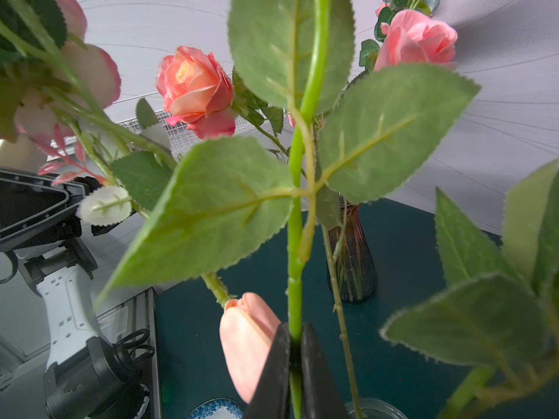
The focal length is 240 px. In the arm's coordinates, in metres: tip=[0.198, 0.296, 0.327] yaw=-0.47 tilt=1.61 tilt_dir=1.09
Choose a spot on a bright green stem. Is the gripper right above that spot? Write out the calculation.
Bright green stem: pixel (295, 236)
Going straight down, the gripper lands at: (290, 339)
Offset right in the image ≈ 0.011 m
Offset up in the image ≈ 0.005 m
Image right, in the arm's axes = (cos(yaw), sin(yaw)) = (cos(-0.47), sin(-0.47)) = (0.892, -0.453)
Image up, in the arm's axes = (-sin(yaw), cos(yaw)) = (0.453, 0.892)
Move = offset right × image right + offset up × image up = 0.011 × (0.892, -0.453) + 0.005 × (0.453, 0.892) = (0.012, -0.001) m
New position = tip + move = (0.198, 0.296) + (0.012, -0.001) = (0.210, 0.295) m
Length of the move = √(0.012² + (-0.001)²) = 0.012 m
Lined up (within 0.02 m)? 0.012 < 0.02, so yes
